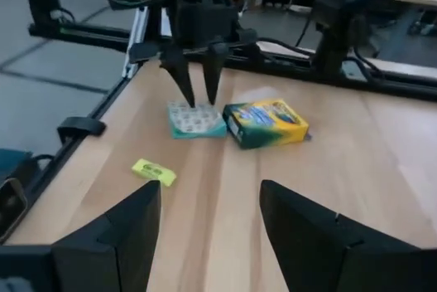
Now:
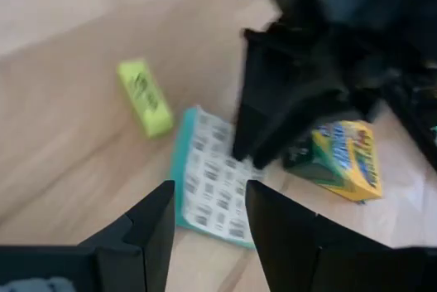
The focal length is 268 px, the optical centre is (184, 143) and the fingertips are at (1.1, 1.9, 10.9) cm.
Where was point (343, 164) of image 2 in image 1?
[270, 124]
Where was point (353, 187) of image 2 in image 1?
[287, 131]
